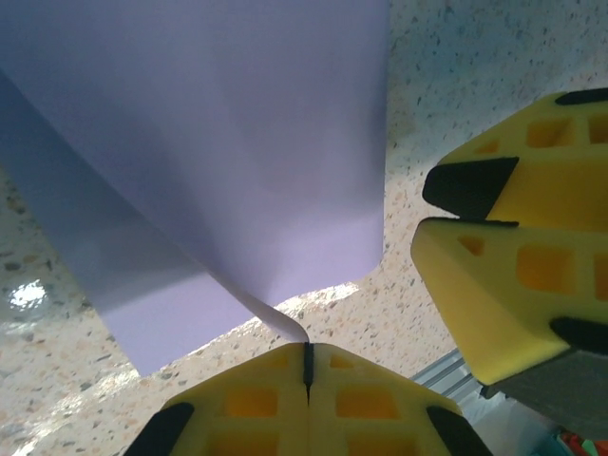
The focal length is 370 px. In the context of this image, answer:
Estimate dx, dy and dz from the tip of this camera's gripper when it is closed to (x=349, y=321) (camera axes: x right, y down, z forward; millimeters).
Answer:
(19, 7, 69)

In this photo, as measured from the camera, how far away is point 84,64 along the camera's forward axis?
0.074 m

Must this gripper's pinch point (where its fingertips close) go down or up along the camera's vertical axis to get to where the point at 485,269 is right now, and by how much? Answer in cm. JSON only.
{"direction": "up", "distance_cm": 2.5}

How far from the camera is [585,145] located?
0.085 metres

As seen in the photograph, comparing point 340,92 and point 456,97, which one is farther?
point 456,97

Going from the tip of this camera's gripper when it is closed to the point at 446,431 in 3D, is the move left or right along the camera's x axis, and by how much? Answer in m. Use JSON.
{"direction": "right", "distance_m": 0.020}

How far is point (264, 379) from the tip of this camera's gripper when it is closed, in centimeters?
2.4

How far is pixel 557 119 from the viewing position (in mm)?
93

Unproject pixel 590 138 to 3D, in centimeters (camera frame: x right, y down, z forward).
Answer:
(7.1, -2.2, 9.0)

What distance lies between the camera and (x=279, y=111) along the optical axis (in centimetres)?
10.0

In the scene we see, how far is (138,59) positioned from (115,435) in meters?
0.115

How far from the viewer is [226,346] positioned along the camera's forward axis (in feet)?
0.424

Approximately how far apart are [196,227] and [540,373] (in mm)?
88

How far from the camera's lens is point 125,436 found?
12.2 cm

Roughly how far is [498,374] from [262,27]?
10.0 cm

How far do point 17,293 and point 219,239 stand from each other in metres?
0.049

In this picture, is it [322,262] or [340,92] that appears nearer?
[340,92]

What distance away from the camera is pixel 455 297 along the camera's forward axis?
3.46 inches

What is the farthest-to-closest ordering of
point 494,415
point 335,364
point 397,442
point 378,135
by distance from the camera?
point 494,415, point 378,135, point 335,364, point 397,442

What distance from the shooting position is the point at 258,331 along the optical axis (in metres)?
0.134

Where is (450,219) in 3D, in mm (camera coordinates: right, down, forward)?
(35, -2, 88)

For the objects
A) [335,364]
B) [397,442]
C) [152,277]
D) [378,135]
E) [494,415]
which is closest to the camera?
[397,442]

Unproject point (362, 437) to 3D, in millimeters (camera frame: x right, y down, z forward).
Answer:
(9, 33, 57)

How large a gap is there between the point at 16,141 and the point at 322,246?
90 millimetres

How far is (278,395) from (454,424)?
30mm

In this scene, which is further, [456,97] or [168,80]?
[456,97]

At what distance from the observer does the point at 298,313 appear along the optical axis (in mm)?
142
